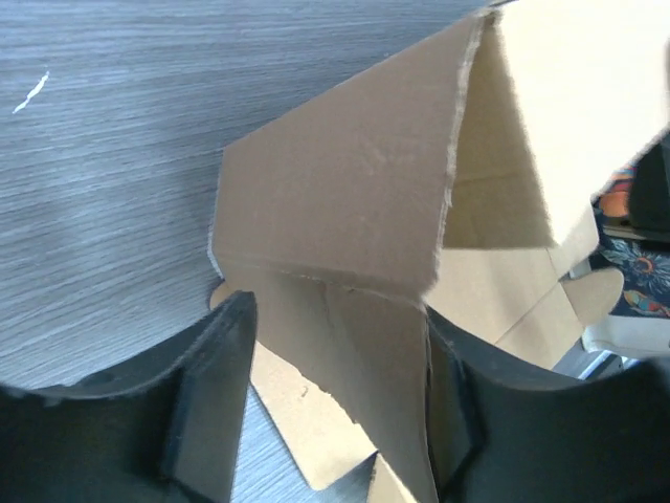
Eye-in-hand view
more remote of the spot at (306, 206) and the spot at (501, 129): the spot at (306, 206)
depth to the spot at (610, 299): 0.439 meters
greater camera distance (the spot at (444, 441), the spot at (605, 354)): the spot at (605, 354)
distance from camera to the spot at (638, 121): 0.130 meters
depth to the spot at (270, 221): 0.168 meters
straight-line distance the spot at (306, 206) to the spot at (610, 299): 0.431 meters
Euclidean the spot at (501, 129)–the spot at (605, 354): 0.535 meters
